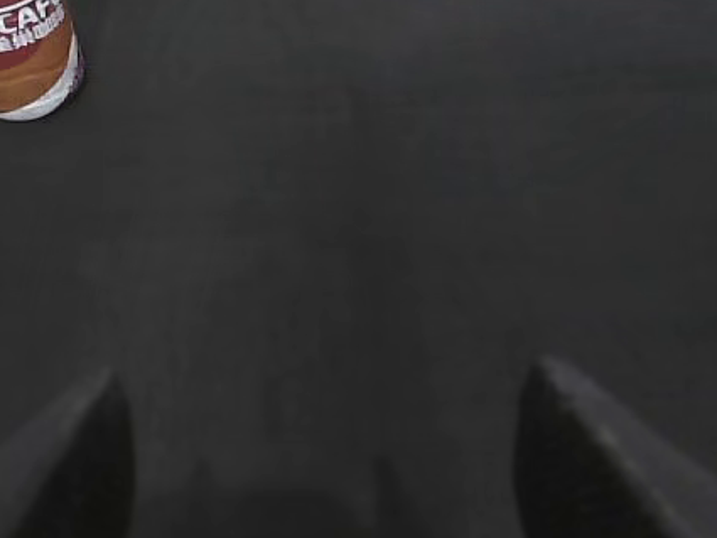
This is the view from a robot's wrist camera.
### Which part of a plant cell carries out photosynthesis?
The chloroplast

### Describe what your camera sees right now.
I see a mostly empty, dark surface. Part of a printed drink container is visible in the top left corner, cut off by the edge of the view. Blurry dark shapes, probably my gripper's fingers, show at the bottom left and right.

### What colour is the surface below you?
The surface is a very dark grey, close to black.

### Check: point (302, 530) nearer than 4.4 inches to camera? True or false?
false

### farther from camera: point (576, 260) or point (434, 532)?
Point (576, 260) sits farther back.

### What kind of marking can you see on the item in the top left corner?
It has white printed lettering on it, including the letters 'CAF'.

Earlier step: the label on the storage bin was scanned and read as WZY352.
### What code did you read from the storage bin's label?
The storage bin's label read WZY352.

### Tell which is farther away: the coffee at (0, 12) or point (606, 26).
Point (606, 26) sits farther back.

